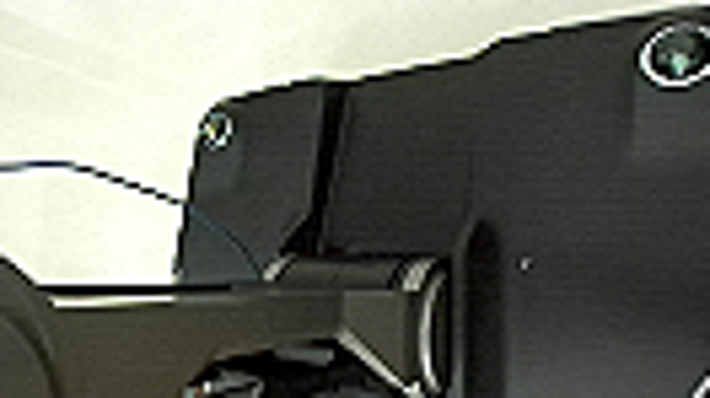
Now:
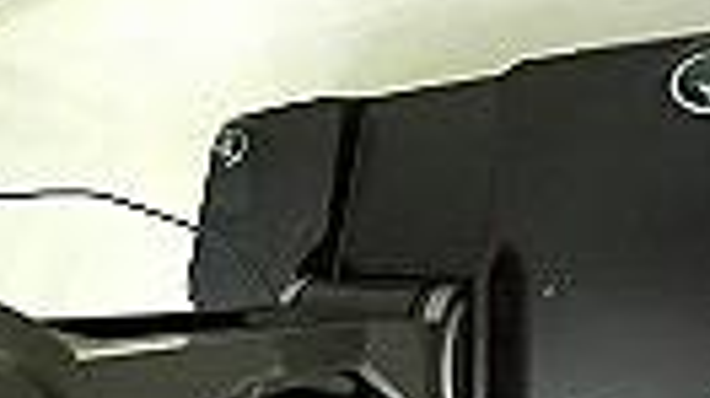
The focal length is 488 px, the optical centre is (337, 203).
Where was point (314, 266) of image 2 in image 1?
[298, 245]
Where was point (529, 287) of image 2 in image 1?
[507, 260]
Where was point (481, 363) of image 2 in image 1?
[459, 334]
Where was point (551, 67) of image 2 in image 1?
[527, 45]
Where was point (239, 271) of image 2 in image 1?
[225, 254]
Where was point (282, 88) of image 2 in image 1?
[268, 75]
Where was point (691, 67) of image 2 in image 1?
[661, 40]
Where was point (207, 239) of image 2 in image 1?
[193, 223]
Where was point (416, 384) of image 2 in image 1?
[395, 351]
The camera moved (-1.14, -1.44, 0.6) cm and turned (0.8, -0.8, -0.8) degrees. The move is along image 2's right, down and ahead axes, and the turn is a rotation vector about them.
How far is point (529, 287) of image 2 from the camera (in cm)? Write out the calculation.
Match in image 1: (507, 260)
Lens distortion: small
Without the rotation = (507, 260) rotated by (-0.8, 0.8, 0.8) degrees = (514, 270)
Shift in y = 270 - 287 = -17 px
Pixels from centre = 270 - 203 = 67 px
Depth = (focal length * move down - pixels from centre * move ahead) / shift = (488 * (-1.44) - 67 * 0.6) / (-17) = (-702.72 - 40.2) / (-17) = -742.92 / (-17) = 43.7 cm
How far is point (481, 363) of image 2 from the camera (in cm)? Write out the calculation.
Match in image 1: (459, 334)
Lens distortion: small
Without the rotation = (459, 334) rotated by (-0.8, 0.8, 0.8) degrees = (465, 344)
Shift in y = 344 - 363 = -19 px
Pixels from centre = 344 - 203 = 141 px
Depth = (focal length * move down - pixels from centre * move ahead) / shift = (488 * (-1.44) - 141 * 0.6) / (-19) = (-702.72 - 84.6) / (-19) = -787.32 / (-19) = 41.4 cm
